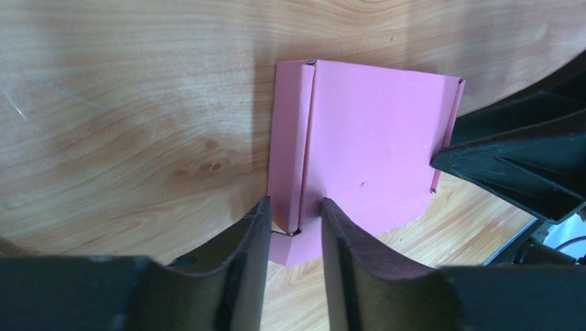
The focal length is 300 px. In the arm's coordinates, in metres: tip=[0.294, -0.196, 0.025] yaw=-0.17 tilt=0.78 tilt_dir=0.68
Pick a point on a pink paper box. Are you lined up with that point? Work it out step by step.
Pink paper box: pixel (365, 117)
Where the gripper would land if lowered vertically: (295, 203)
Error right in the image ~ 0.035 m
Error up in the image ~ 0.042 m
Image right, in the arm's axes = (cos(yaw), sin(yaw)) = (cos(-0.17), sin(-0.17)) = (0.986, -0.169)
Image up, in the arm's axes = (-sin(yaw), cos(yaw)) = (0.169, 0.986)
Move = error right * image right + error up * image up = 0.035 * (0.986, -0.169) + 0.042 * (0.169, 0.986) = (0.042, 0.035) m
Target = tip + move = (0.294, -0.196) + (0.042, 0.035) = (0.336, -0.161) m
Distance to move = sqrt(0.042**2 + 0.035**2) = 0.055 m
Lined up (within 0.02 m)? 0.055 >= 0.02, so no
